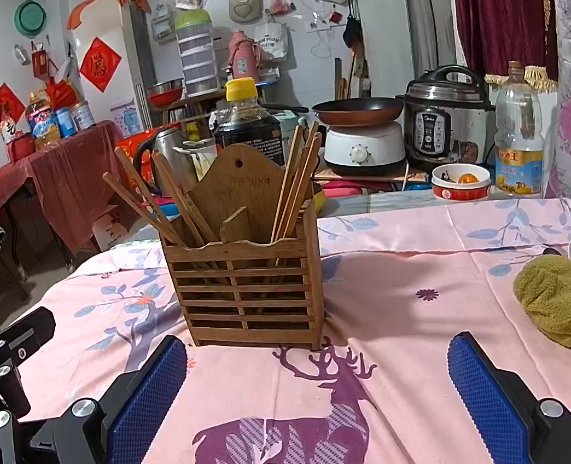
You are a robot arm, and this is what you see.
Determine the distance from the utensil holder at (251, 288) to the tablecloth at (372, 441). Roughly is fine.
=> 7 in
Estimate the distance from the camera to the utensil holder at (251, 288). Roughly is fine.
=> 12 in
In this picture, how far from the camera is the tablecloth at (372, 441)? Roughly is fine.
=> 8 in
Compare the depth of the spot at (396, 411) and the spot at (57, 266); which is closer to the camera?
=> the spot at (396, 411)
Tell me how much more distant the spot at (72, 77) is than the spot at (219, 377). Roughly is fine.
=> 78 in
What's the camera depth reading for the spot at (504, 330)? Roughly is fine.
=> 11 in
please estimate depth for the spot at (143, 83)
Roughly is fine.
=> 86 in
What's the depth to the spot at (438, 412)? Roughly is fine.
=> 8 in
